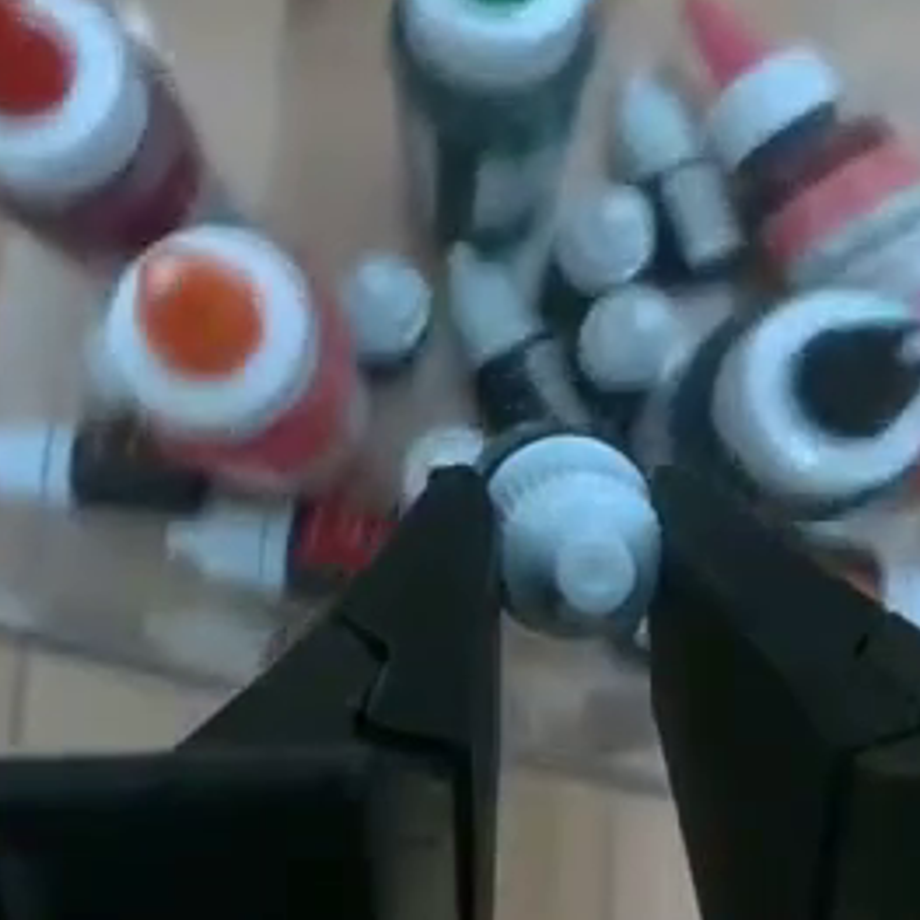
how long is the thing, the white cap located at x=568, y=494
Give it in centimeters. Somewhere around 1.8 cm.
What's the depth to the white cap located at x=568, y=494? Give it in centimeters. Roughly 9.3 cm.
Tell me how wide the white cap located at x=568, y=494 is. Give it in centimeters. Just about 1.3 cm.
